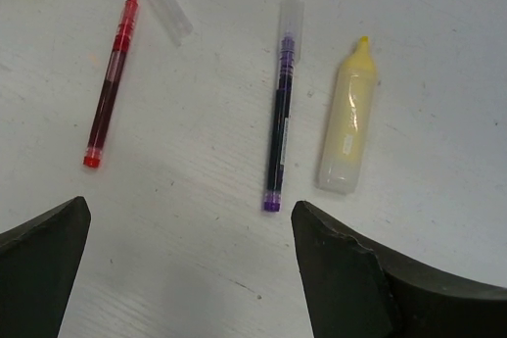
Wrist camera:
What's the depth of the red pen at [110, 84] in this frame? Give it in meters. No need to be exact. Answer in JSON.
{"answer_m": 0.24}
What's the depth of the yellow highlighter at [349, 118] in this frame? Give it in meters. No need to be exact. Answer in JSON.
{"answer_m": 0.23}
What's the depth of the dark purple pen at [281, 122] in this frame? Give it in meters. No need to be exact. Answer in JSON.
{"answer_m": 0.24}
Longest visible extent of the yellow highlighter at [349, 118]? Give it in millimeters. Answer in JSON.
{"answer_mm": 103}
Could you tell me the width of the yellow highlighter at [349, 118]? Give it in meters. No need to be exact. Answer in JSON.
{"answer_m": 0.02}
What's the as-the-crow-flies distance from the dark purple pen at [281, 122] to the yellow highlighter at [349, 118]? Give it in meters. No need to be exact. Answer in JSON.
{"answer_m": 0.04}
